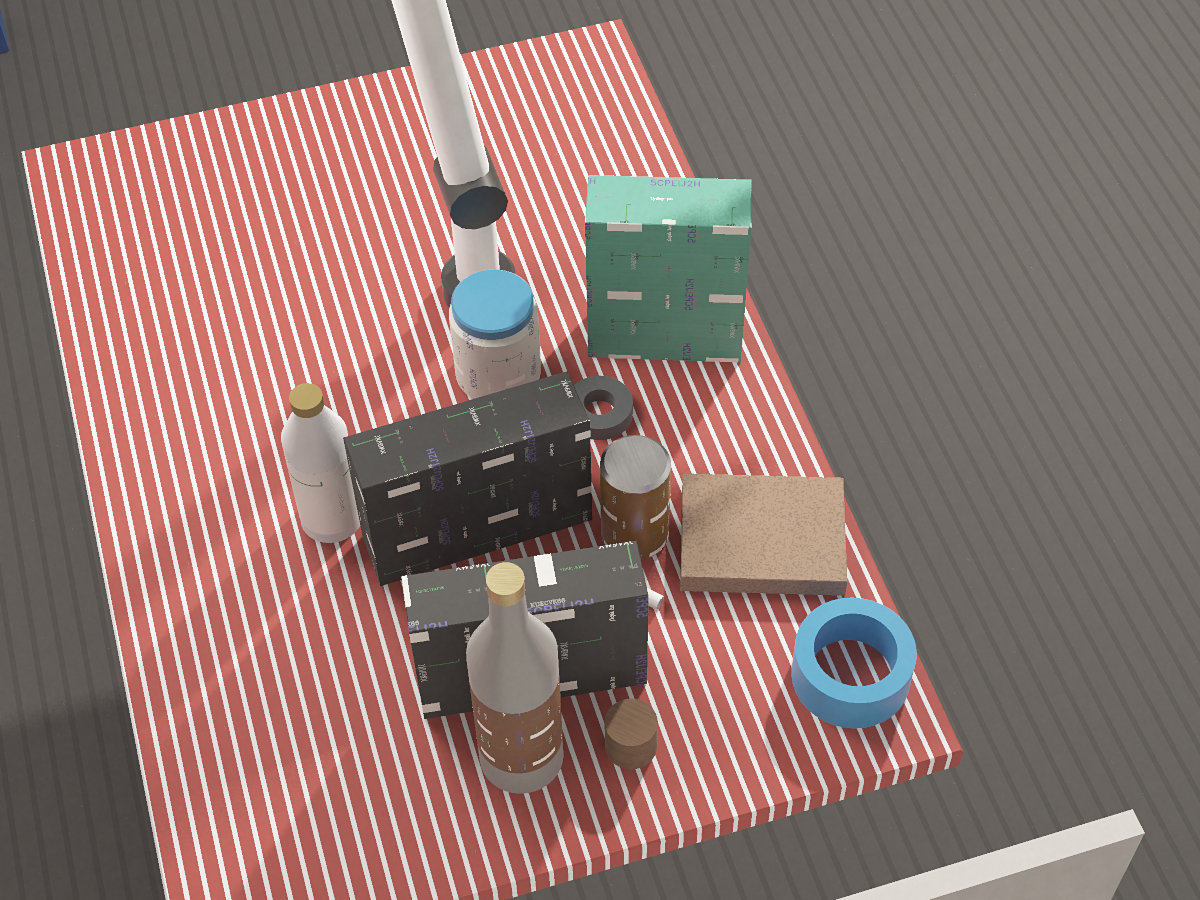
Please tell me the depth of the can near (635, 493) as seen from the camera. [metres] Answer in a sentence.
The camera sees the can near (635, 493) at a depth of 1.80 meters.
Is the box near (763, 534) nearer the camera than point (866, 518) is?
Yes.
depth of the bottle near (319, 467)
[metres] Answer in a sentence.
From the lens, the bottle near (319, 467) is about 1.81 meters away.
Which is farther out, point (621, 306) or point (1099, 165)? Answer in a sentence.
Of point (621, 306) and point (1099, 165), the more remote from the camera is point (1099, 165).
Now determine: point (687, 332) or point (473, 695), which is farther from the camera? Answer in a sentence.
Out of point (687, 332) and point (473, 695), the one further from the camera is point (687, 332).
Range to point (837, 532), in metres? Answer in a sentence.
The z-distance from the camera to point (837, 532) is 1.88 meters.
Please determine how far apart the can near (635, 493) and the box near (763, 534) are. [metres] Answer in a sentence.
Measured point to point, the can near (635, 493) and the box near (763, 534) are 0.15 meters apart.
